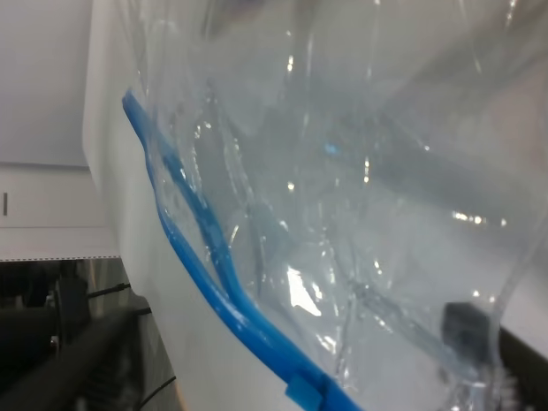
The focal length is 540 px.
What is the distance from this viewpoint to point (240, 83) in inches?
12.66

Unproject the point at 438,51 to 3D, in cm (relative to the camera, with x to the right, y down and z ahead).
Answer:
(5.3, -4.9, 17.3)

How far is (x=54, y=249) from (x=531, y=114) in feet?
4.739

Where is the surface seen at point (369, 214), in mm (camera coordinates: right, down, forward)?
(39, 4, 218)

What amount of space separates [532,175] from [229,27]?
9.21 inches

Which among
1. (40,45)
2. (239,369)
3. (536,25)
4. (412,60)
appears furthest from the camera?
(40,45)

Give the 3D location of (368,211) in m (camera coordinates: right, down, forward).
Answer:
(0.038, 0.003, 0.220)

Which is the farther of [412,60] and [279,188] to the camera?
[279,188]

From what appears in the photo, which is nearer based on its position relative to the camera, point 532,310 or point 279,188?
point 532,310

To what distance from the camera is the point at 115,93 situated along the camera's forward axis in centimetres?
58.6

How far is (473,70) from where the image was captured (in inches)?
6.30

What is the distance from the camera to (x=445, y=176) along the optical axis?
17.8 centimetres

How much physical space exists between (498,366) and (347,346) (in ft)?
0.399

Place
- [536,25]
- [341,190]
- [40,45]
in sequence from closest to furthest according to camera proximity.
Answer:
1. [536,25]
2. [341,190]
3. [40,45]

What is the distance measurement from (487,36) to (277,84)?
0.143 meters

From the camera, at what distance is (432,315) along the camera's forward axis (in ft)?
0.611

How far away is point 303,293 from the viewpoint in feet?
0.832

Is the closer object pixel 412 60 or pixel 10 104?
pixel 412 60

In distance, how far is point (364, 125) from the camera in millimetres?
219

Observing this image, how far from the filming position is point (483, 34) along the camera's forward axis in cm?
15.7

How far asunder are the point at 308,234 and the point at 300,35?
0.317ft

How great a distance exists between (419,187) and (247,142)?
0.141m

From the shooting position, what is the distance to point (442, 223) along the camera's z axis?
0.180 metres
